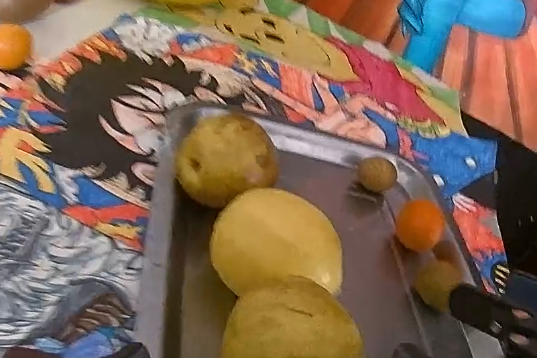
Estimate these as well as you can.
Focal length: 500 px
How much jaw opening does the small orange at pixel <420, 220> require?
Best guess: 31 millimeters.
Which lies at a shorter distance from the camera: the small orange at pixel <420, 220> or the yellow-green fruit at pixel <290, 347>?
It's the yellow-green fruit.
